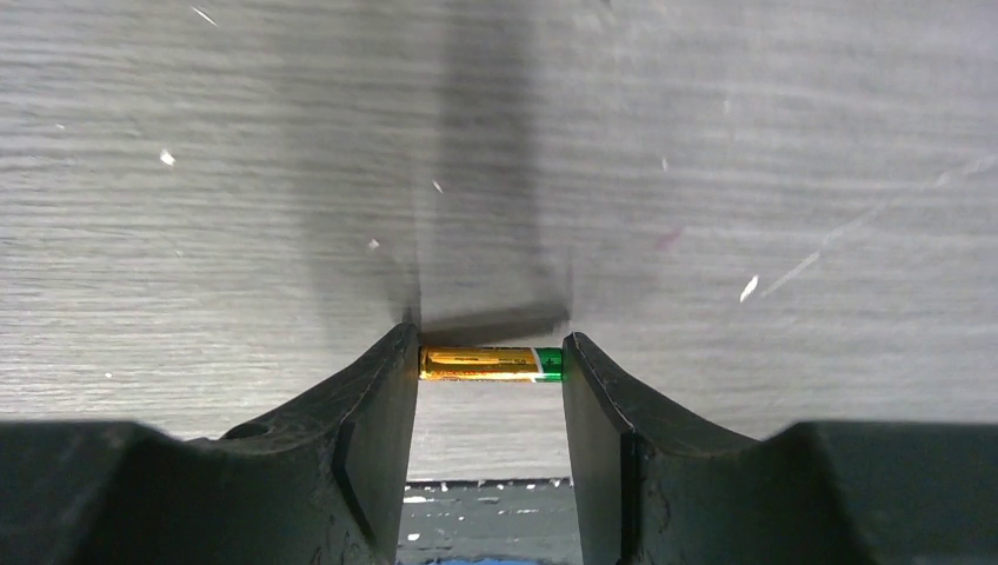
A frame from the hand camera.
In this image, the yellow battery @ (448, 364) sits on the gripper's left.
